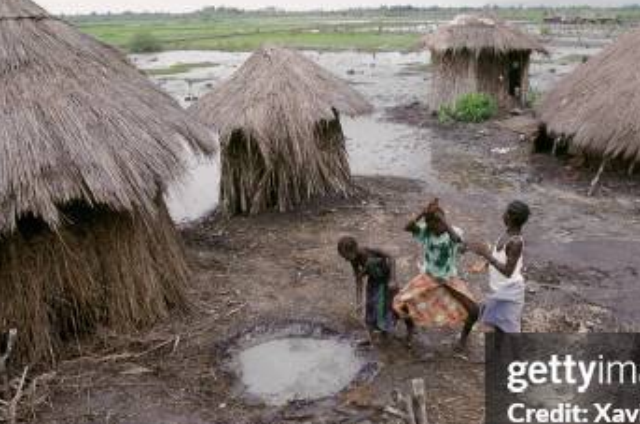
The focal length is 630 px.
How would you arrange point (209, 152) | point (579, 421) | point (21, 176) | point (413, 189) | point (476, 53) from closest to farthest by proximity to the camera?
point (579, 421) < point (21, 176) < point (209, 152) < point (413, 189) < point (476, 53)

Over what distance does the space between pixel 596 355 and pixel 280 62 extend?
7.14 meters

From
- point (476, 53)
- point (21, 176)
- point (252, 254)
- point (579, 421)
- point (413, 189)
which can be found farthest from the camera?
point (476, 53)

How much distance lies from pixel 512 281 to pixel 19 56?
5.05m

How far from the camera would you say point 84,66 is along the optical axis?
6.77 meters

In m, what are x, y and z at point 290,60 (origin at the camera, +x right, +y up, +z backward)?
(-0.46, 2.48, -10.74)

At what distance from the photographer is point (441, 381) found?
5.24m

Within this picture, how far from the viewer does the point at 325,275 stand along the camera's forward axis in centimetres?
767

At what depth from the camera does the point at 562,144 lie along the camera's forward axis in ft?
41.3

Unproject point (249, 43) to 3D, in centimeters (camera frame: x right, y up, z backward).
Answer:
(-455, 1102, -4337)

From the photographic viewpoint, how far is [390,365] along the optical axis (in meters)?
5.52

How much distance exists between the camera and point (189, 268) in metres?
7.72

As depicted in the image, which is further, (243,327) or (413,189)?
(413,189)

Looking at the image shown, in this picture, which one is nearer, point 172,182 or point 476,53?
point 172,182

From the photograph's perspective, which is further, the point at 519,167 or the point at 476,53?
the point at 476,53

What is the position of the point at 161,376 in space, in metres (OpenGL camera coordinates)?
(-1.41, -1.48, -5.69)

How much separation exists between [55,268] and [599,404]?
4980 millimetres

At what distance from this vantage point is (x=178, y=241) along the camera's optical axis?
25.0 ft

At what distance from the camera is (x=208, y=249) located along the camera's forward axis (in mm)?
8880

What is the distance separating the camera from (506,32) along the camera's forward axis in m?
17.6

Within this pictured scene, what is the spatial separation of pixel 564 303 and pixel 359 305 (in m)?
2.26

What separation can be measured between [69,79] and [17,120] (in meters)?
0.79

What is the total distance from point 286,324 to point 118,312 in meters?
1.65
